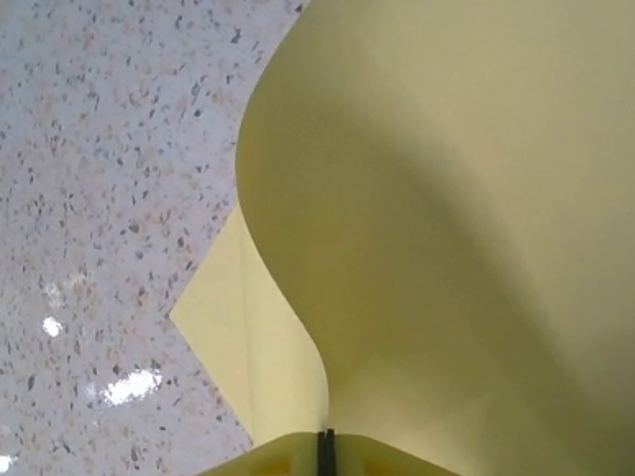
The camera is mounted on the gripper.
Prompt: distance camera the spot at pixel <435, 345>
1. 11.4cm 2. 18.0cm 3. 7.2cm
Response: 1.

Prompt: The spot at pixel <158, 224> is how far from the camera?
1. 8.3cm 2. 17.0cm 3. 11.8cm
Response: 2.

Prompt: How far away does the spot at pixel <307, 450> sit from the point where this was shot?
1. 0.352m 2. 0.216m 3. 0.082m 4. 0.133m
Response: 3.

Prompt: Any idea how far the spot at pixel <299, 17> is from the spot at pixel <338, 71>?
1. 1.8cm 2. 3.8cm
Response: 1.

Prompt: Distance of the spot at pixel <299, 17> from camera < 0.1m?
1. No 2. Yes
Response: 1.

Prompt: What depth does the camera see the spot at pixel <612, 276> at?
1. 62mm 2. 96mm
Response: 2.

